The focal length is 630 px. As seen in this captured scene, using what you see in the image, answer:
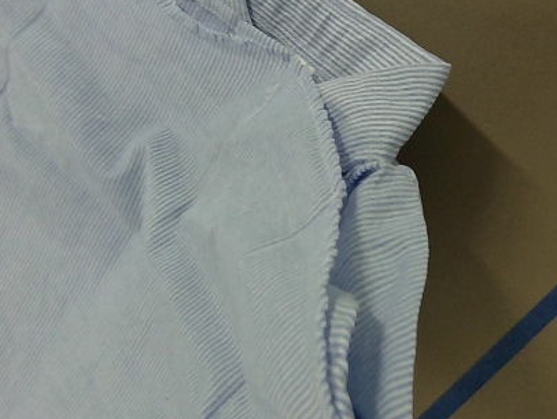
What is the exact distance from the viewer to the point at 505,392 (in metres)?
0.298

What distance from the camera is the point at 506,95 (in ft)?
0.938

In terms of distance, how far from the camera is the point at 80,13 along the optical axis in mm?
355

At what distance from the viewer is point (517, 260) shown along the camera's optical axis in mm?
292

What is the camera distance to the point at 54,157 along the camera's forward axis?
37.0cm

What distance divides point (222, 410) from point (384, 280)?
130 millimetres

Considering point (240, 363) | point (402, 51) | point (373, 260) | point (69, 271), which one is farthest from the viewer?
point (69, 271)

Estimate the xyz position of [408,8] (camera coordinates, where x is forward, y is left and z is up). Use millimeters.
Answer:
(299, -63, 97)

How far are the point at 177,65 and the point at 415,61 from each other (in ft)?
0.418

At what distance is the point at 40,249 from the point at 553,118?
0.291 metres

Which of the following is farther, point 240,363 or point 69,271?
point 69,271

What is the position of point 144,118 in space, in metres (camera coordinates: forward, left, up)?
(0.346, 0.071, 0.049)

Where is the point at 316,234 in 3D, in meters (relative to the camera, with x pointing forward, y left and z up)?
(0.237, -0.014, -0.009)

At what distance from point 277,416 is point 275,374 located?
1.11 inches

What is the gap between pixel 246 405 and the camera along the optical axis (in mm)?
301

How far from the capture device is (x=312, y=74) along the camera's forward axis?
0.297m

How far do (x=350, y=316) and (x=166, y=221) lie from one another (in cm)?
15.7

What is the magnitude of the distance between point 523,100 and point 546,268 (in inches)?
3.09

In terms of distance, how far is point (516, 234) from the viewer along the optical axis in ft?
0.954

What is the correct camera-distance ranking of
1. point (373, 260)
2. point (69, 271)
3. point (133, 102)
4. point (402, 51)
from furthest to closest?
point (69, 271) > point (133, 102) > point (402, 51) > point (373, 260)

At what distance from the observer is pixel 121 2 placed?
34.3 centimetres

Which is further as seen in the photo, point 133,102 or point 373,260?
point 133,102

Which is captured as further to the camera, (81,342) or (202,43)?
(81,342)
